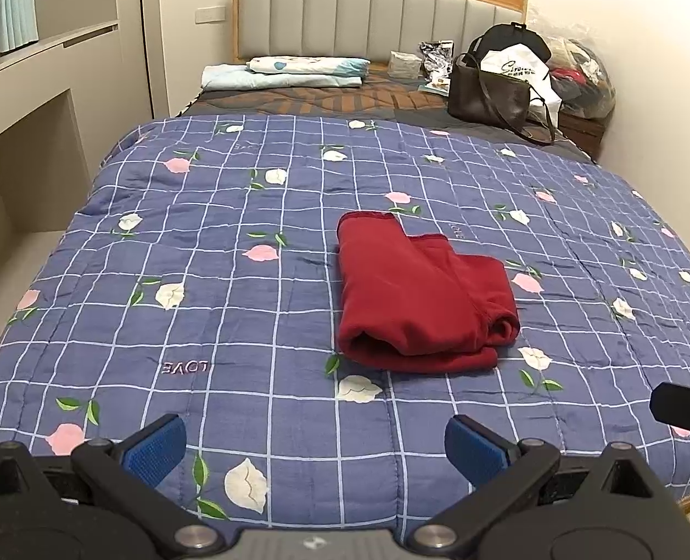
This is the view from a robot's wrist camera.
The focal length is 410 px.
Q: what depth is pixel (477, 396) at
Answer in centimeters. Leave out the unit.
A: 45.1
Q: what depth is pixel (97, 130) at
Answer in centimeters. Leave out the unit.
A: 137.2
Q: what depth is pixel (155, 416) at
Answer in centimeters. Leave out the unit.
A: 38.2
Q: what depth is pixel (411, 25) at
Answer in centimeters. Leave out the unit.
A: 172.1
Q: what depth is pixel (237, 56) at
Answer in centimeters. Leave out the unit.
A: 178.0
